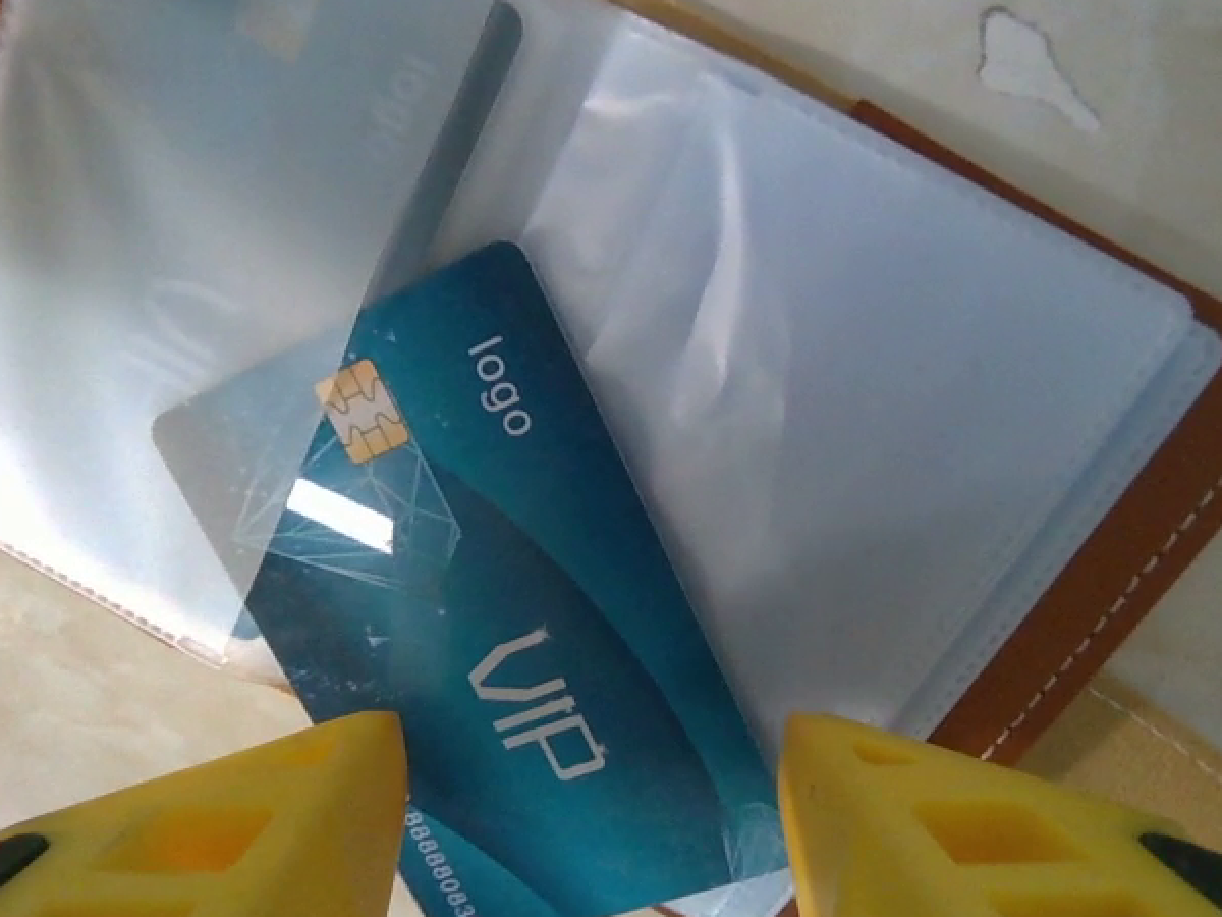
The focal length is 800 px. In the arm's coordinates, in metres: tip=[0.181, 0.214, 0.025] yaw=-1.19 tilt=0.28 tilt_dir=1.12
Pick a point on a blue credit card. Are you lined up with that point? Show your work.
Blue credit card: pixel (469, 575)
Where the gripper would land: (604, 718)
Error right in the image ≈ -0.017 m
Error up in the image ≈ 0.017 m
Image right, in the arm's axes = (cos(yaw), sin(yaw)) = (cos(-1.19), sin(-1.19)) = (0.372, -0.928)
Image up, in the arm's axes = (-sin(yaw), cos(yaw)) = (0.928, 0.372)
Move = error right × image right + error up × image up = -0.017 × (0.372, -0.928) + 0.017 × (0.928, 0.372) = (0.009, 0.022) m
Target = tip + move = (0.181, 0.214) + (0.009, 0.022) = (0.190, 0.236) m
Distance to move = √(0.009² + 0.022²) = 0.024 m
Lined up (within 0.02 m)? 0.024 ≥ 0.02, so no
